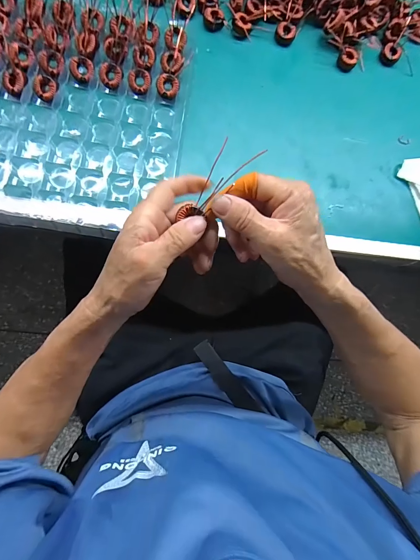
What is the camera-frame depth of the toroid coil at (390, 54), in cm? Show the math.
Edges: (390, 42), (390, 67)
Actual size across the line of sight ≈ 3.6 cm
Size in the image = 67 − 42 = 25 px
Focal length ≈ 290 px
Distance = focal length × actual size ÷ size in the image = 290 × 3.6 ÷ 25 = 41.8 cm
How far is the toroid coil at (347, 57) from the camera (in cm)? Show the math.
Edges: (347, 45), (347, 72)
Actual size across the line of sight ≈ 3.8 cm
Size in the image = 72 − 45 = 27 px
Distance = focal length × actual size ÷ size in the image = 290 × 3.8 ÷ 27 = 40.8 cm
